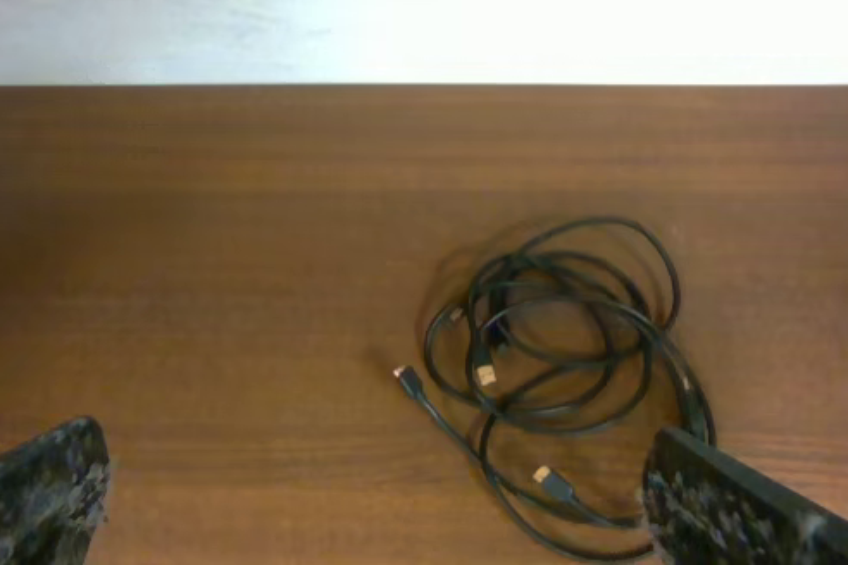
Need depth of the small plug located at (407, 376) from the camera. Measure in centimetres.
45.8
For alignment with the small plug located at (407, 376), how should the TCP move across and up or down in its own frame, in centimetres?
1.6 right and 21.8 down
